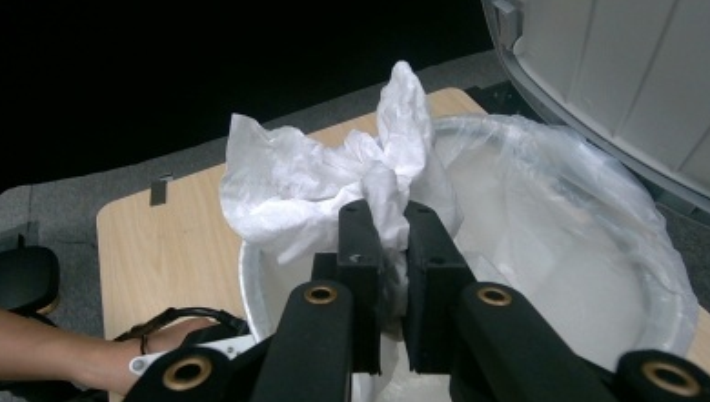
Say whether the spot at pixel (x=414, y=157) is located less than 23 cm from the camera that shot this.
yes
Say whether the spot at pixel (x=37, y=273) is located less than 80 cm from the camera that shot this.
yes
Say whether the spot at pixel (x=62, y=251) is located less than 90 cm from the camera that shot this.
no
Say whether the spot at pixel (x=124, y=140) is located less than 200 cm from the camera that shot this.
yes
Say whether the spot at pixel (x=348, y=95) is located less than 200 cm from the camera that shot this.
yes
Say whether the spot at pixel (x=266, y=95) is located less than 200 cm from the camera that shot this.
yes
